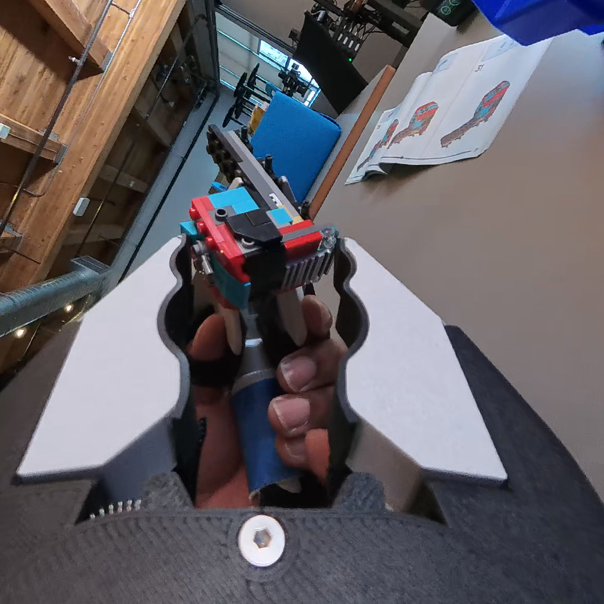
Give me the range from the camera to the spot at pixel 57,299.
Options: 176 cm | 462 cm | 285 cm
-> 462 cm
Which has the larger depth value, the spot at pixel 219,394 or the spot at pixel 132,72?
Options: the spot at pixel 132,72 | the spot at pixel 219,394
-> the spot at pixel 132,72
Give me the range from the camera to the spot at pixel 27,132.
Options: 207 cm | 349 cm
-> 349 cm
Would you say the spot at pixel 420,220 lies more than 20 cm from where the camera is?
Options: Yes | No
-> Yes
Depth estimate for the spot at pixel 98,447, please.
Options: 6 cm | 3 cm | 5 cm | 2 cm
-> 6 cm
Let me check the distance from the spot at pixel 98,447 to the spot at pixel 132,72.
Options: 263 cm | 377 cm | 542 cm
-> 542 cm
Distance of the spot at pixel 543,360 from the lens?
Options: 3 cm | 9 cm | 17 cm | 5 cm
-> 17 cm
